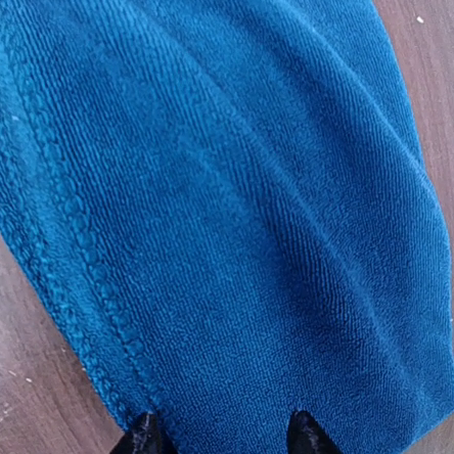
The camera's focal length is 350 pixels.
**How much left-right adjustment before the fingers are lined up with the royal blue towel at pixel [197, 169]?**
Left 8mm

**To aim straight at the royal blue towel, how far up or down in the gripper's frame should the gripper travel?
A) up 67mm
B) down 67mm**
A

